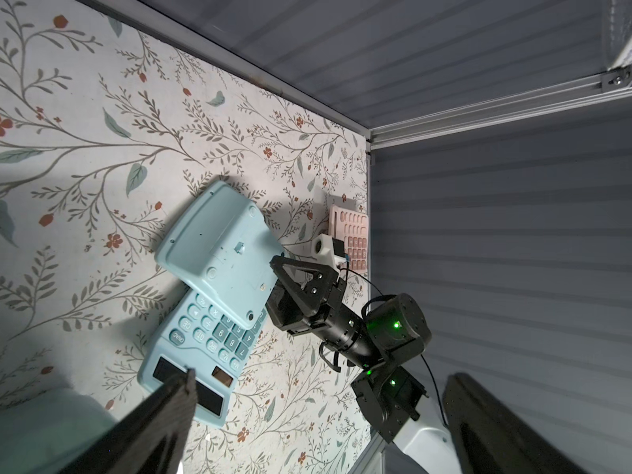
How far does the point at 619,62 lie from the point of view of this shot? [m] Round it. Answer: 0.16m
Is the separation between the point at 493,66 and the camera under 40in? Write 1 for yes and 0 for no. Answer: 1
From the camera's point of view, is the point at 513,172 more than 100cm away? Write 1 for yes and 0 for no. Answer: 0
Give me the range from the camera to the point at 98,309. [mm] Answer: 235mm
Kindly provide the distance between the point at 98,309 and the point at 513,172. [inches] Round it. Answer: 26in
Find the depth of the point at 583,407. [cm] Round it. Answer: 48cm
